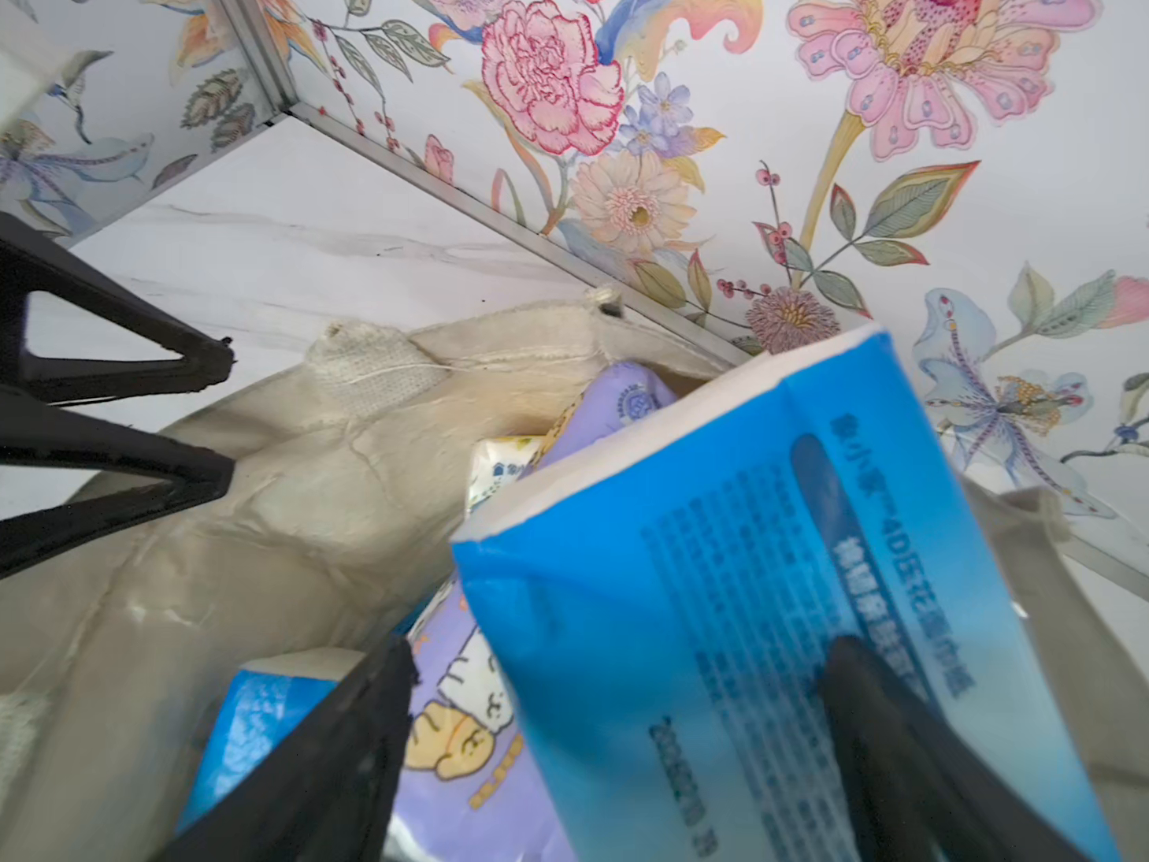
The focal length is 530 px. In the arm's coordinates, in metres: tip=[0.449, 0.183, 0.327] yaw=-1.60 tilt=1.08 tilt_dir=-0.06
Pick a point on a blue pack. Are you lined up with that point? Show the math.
Blue pack: at (696, 573)
Spot straight below the gripper: (621, 671)
Gap right in the image ≈ 0.011 m
Gap up in the image ≈ 0.012 m
Image right, in the arm's axes = (cos(yaw), sin(yaw)) = (cos(-1.60), sin(-1.60)) = (-0.029, -1.000)
Image up, in the arm's axes = (-sin(yaw), cos(yaw)) = (1.000, -0.029)
Move = gap right × image right + gap up × image up = 0.011 × (-0.029, -1.000) + 0.012 × (1.000, -0.029) = (0.012, -0.011) m
New position = tip + move = (0.449, 0.183) + (0.012, -0.011) = (0.461, 0.172) m
Length of the move = √(0.012² + (-0.011)²) = 0.016 m
Lined up (within 0.02 m)? 0.016 < 0.02, so yes
